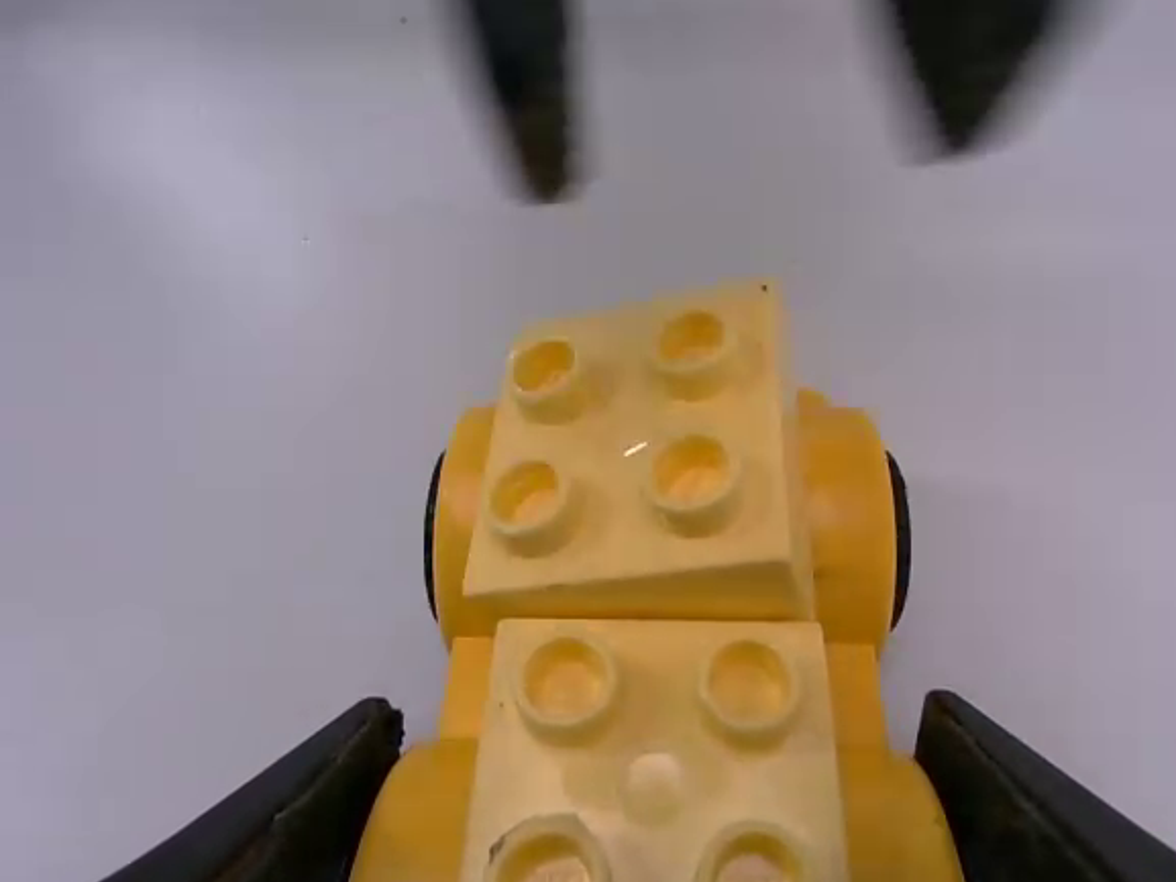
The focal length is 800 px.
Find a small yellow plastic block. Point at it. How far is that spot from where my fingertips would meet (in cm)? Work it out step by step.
Where the fingertips would meet: pixel (660, 742), depth ≈ 9.5 cm
Small yellow plastic block: pixel (659, 760), depth ≈ 7.2 cm
Forward = object depth - fingertip depth = 7.2 - 9.5 = -2.3 cm
Right of the fingertips ≈ 0.0 cm
Down from the fingertips ≈ -0.7 cm
Distance = √(forward² + right² + down²) = √((-2.3)² + 0.0² + (-0.7)²) = 2.4 cm
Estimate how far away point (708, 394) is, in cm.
8.5
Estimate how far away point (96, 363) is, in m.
0.159
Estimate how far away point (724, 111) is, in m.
0.210
